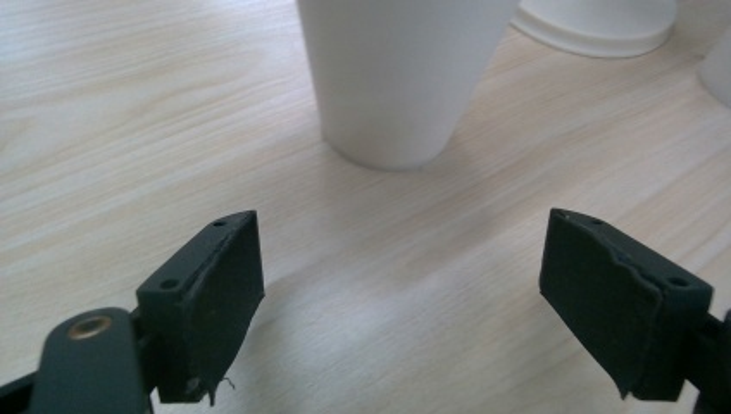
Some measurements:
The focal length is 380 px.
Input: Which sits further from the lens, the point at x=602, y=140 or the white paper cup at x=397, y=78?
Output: the point at x=602, y=140
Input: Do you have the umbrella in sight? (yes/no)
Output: no
